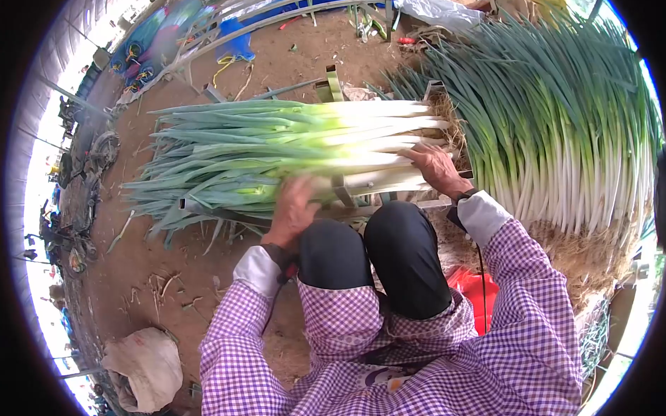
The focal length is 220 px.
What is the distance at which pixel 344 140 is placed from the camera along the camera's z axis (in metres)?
0.503

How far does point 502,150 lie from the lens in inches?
24.25

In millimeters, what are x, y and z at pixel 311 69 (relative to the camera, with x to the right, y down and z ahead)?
(-124, -743, 1001)

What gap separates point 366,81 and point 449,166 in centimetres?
71.1

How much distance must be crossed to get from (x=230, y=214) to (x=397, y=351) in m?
0.549

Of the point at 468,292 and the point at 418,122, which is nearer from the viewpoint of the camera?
the point at 418,122

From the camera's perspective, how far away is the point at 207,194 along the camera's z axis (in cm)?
44.7

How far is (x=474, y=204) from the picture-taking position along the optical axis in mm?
323

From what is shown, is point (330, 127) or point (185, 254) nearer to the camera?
point (330, 127)

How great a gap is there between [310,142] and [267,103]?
0.162m

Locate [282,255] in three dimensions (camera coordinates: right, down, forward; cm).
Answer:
(-9.6, 8.9, 39.7)

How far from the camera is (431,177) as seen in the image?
41.7 cm

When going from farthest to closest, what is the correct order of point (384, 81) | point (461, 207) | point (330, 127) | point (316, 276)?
point (384, 81) > point (330, 127) > point (461, 207) > point (316, 276)

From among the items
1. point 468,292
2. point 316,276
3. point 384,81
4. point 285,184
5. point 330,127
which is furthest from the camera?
point 384,81

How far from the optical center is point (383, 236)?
32.6 cm

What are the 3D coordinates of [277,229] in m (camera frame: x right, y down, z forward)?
(-0.107, 0.042, 0.414)

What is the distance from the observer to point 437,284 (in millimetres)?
316

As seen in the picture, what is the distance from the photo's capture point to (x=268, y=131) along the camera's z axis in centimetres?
49.9

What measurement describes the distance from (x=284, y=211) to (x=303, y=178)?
0.082 m

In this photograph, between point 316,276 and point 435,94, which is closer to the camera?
point 316,276

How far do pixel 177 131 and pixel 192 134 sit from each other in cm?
8.3

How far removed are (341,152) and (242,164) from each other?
0.227m

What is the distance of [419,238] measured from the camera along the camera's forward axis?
1.017 feet
